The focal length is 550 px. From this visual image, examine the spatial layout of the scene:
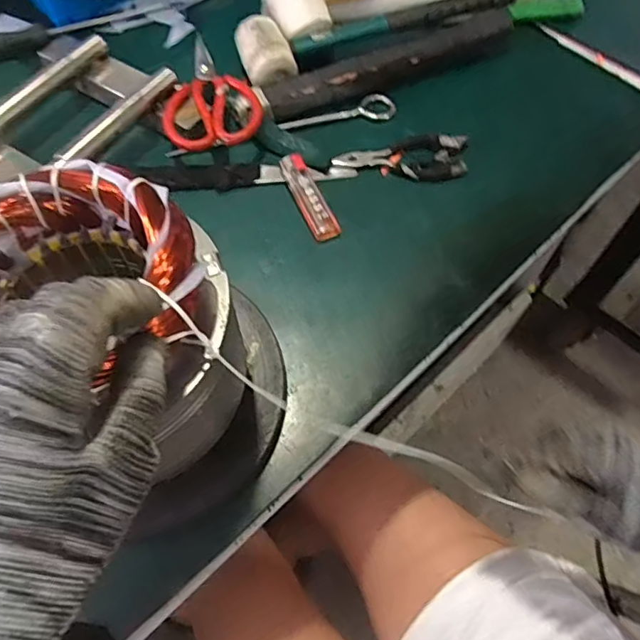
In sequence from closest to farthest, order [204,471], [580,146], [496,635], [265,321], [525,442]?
[204,471]
[265,321]
[496,635]
[580,146]
[525,442]

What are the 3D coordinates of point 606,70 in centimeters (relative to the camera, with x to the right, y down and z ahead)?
(28.8, -25.1, 55.1)

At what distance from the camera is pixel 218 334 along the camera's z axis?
277 millimetres

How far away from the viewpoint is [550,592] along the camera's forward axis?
48.9cm

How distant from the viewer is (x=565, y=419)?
3.735 ft

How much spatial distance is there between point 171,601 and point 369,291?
0.25 metres

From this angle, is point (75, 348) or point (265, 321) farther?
point (265, 321)

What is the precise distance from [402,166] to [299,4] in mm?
196

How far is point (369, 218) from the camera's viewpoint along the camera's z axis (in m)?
0.47

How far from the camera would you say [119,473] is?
0.646 ft

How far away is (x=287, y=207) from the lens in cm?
47.1

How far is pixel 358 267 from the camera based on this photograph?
448mm

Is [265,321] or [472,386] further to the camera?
[472,386]

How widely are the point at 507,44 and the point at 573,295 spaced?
2.176 ft

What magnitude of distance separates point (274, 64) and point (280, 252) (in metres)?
0.19

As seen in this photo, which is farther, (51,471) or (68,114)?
(68,114)

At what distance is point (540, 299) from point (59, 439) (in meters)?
1.12

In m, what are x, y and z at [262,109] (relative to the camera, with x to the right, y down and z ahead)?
(-0.052, -0.190, 0.483)

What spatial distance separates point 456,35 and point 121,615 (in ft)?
1.85

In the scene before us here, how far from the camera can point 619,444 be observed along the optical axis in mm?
355

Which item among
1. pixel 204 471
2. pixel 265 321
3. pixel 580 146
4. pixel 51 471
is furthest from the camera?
pixel 580 146

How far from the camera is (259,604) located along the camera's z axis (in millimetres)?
506

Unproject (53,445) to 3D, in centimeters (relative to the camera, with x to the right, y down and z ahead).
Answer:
(-8.8, 4.1, 18.1)
